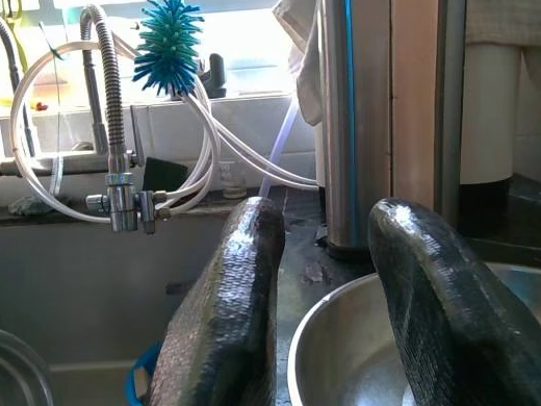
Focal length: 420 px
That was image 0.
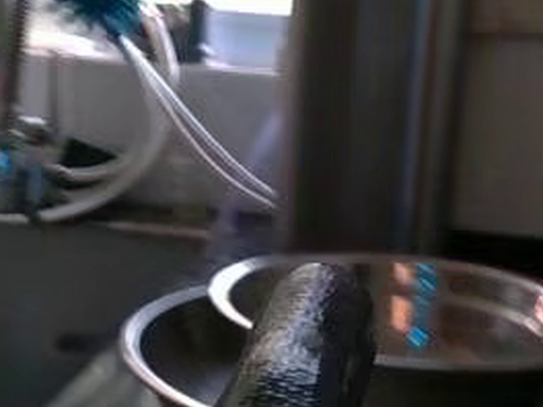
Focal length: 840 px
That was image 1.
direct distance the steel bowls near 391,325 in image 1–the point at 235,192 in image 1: 0.342 meters
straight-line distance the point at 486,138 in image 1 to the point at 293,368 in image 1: 0.507 meters
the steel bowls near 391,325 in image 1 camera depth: 0.352 meters
